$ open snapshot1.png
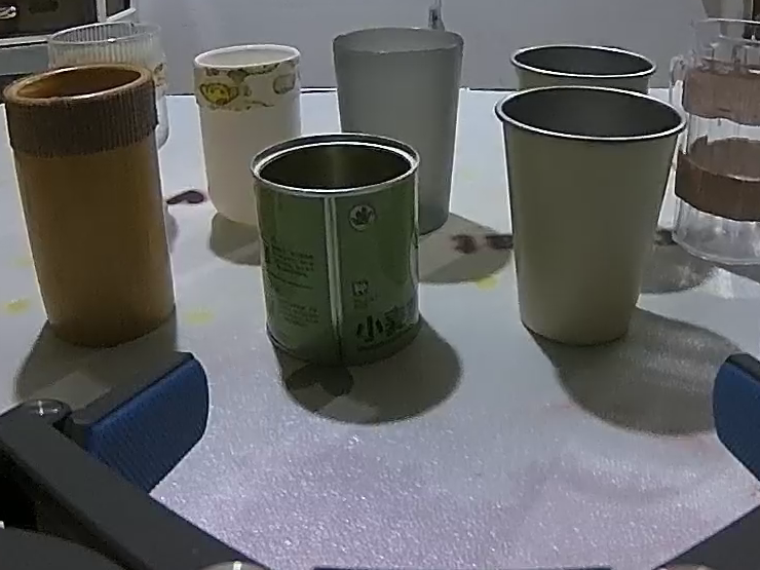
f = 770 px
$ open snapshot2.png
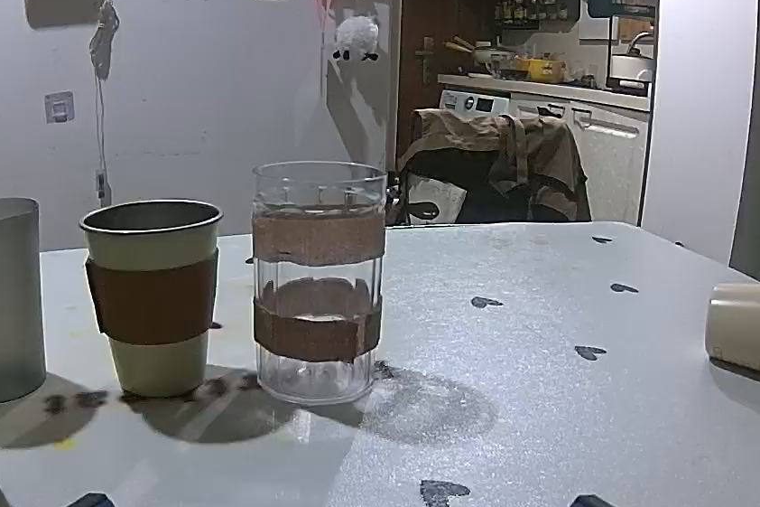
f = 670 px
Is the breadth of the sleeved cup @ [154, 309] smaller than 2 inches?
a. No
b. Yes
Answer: a.
